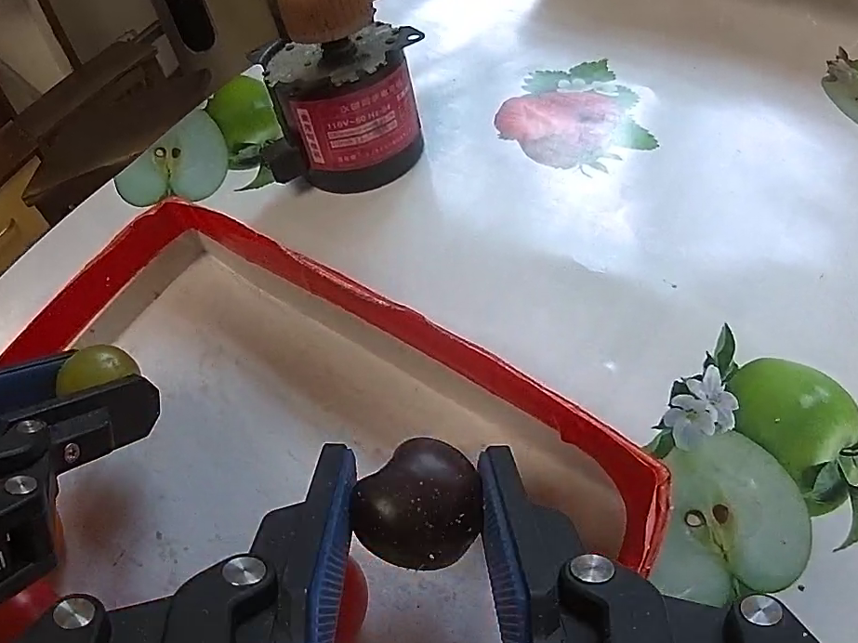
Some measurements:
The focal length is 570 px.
<question>If the red label @ (368, 125) had been mistakenly moved to exactly where the smaller tomato @ (6, 620) is, which way would it need to go back in the image, left or right?
A) left
B) right</question>
<answer>B</answer>
<question>Would `dist(the smaller tomato @ (6, 620)) > dist(the red label @ (368, 125))` evaluate to true, with dist measured from the camera?
A) yes
B) no</question>
<answer>B</answer>
<question>In the OpenGL convention, where the camera looks down the negative z axis, which object has a z value nearer to zero, the dark round fruit @ (420, 511) or the red label @ (368, 125)?
A) the dark round fruit
B) the red label</question>
<answer>A</answer>
<question>With pixel x growing to the right, is the x of the smaller tomato @ (6, 620) minus the x of the red label @ (368, 125) negative or positive?
A) positive
B) negative</question>
<answer>B</answer>
<question>Viewed in portrait after a clockwise quarter-turn, does the tray @ (270, 356) lie toward the top or bottom?
A) bottom
B) top</question>
<answer>B</answer>
<question>After a quarter turn clockwise of the image, which of the red label @ (368, 125) or the dark round fruit @ (420, 511) lies closer to the left edge?
A) the red label
B) the dark round fruit</question>
<answer>B</answer>
